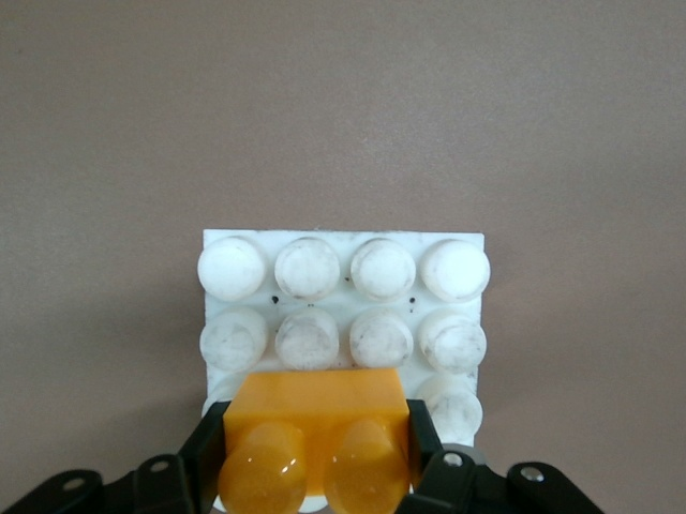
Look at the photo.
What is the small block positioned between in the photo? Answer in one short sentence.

The small block is between the two gripper fingers.

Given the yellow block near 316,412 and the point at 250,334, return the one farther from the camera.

point at 250,334

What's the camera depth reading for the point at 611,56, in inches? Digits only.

7.2

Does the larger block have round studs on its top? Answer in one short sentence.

Yes, the larger block has round studs on its top.

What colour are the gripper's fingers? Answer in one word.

Black

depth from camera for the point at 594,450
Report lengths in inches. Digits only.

8.1

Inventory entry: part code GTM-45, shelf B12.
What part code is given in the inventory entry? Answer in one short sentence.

The part code is GTM-45.

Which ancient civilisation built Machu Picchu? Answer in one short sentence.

Machu Picchu was built by the Inca.

